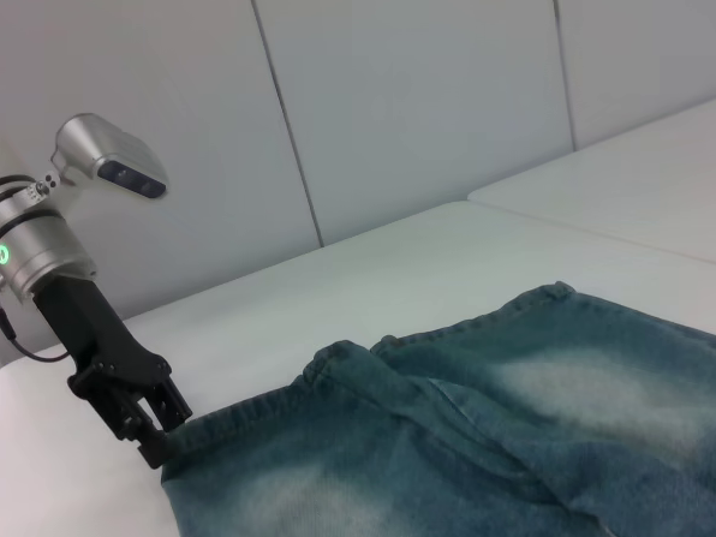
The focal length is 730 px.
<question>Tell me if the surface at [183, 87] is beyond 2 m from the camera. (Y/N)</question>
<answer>N</answer>
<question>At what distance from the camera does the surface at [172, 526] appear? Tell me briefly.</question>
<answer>0.445 m.</answer>
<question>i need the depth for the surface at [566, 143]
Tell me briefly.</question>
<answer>About 0.991 m from the camera.</answer>
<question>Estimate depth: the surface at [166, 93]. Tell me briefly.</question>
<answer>The depth is 0.793 m.</answer>
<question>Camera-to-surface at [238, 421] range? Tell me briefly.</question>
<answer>Somewhere near 0.518 m.</answer>
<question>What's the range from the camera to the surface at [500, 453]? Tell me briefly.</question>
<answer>About 0.399 m from the camera.</answer>
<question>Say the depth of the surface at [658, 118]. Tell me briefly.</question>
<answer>About 1.031 m.</answer>
